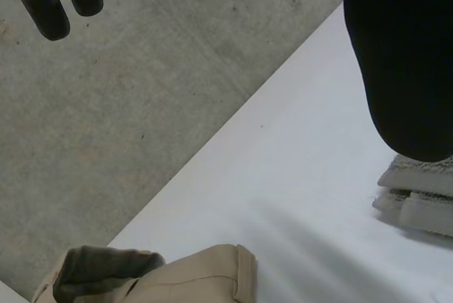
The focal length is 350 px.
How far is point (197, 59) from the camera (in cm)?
69.4
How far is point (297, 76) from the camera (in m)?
0.61
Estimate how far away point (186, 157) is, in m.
0.70
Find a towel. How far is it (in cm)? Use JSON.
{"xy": [432, 195], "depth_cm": 21.3}
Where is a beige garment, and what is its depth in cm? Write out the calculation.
Location: (164, 289)
Edges: (43, 284), (256, 284)
Apparent size = 256 - 43 = 213 px
Actual size: about 17.0 cm
Depth = focal length * actual size / apparent size = 350 * 17.0 / 213 = 27.9 cm
